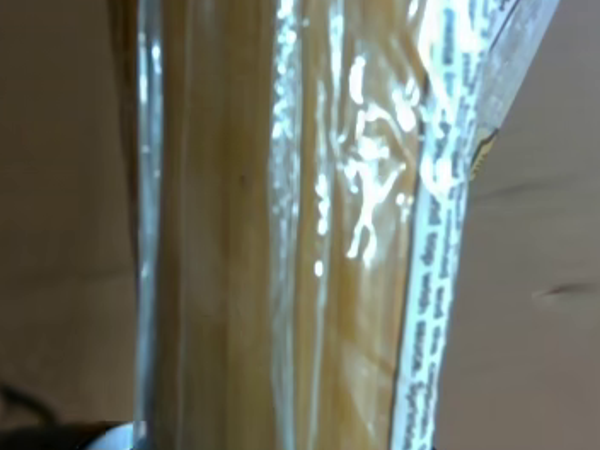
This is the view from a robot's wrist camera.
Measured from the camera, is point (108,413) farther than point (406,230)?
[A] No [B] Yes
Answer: [B]
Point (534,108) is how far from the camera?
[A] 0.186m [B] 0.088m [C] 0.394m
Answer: [A]
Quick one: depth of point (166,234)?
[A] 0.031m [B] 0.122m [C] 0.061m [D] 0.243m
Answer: [C]
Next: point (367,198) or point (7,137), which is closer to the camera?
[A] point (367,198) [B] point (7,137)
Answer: [A]
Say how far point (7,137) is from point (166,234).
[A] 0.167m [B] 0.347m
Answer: [A]
